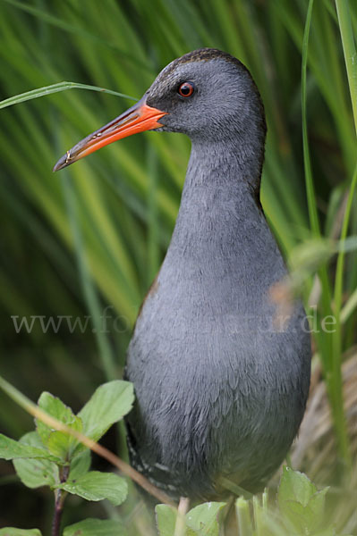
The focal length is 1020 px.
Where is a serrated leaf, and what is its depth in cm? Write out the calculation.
Location: (98, 487)
Opposite edges: (58, 485), (127, 489)
Apparent size = √((127 - 58)² + (489 - 485)²) = 69 px
Actual size ≈ 2.2 cm
Depth = focal length · actual size / apparent size = 1020 · 2.2 / 69 = 32.5 cm
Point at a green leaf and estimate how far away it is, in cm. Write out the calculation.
Location: (57, 436)
Opposite edges: (47, 392), (68, 459)
Apparent size = √((68 - 47)² + (459 - 392)²) = 70 px
Actual size ≈ 2.3 cm
Depth = focal length · actual size / apparent size = 1020 · 2.3 / 70 = 33.5 cm
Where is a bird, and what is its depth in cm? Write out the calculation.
Location: (211, 298)
Opposite edges: (204, 48), (218, 498)
Apparent size = √((218 - 204)² + (498 - 48)²) = 450 px
Actual size ≈ 15.6 cm
Depth = focal length · actual size / apparent size = 1020 · 15.6 / 450 = 35.4 cm
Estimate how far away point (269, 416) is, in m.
0.359
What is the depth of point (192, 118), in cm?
34.9
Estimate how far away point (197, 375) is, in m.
0.350
